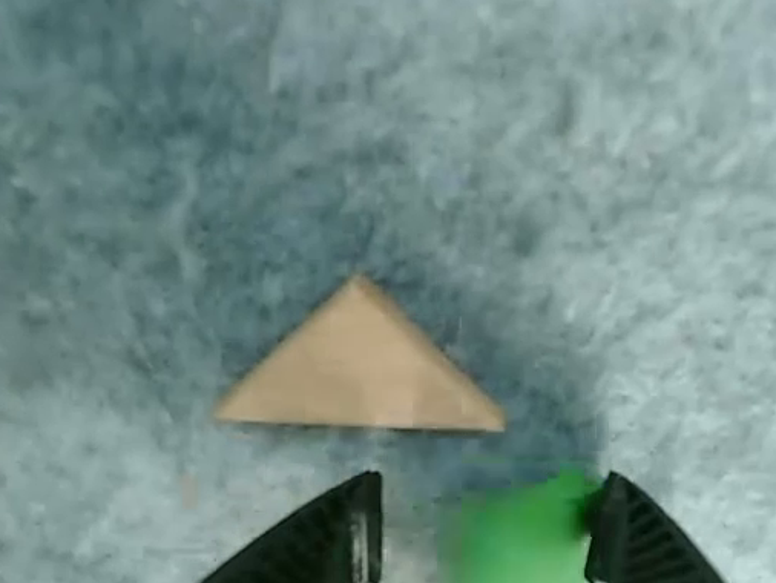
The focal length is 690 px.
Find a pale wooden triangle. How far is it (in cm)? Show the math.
Pixel: (362, 373)
Edge pixels: (360, 426), (366, 280)
Size in pixels = √((366 − 360)² + (426 − 280)²) = 146 px
Real size ≈ 2.4 cm
Distance from the camera = focal length × real size / size in pixels = 690 × 2.4 / 146 = 11.3 cm
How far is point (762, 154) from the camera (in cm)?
10.3
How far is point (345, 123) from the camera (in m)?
0.10
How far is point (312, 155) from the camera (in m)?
0.10
